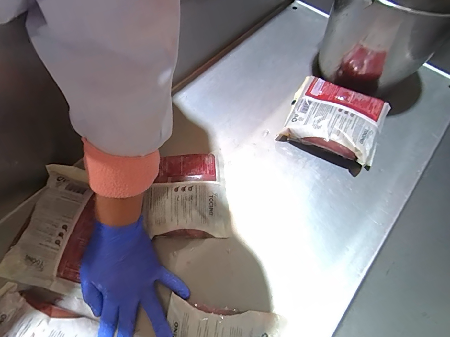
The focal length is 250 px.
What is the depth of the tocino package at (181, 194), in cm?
40.0
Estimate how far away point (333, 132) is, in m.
0.428
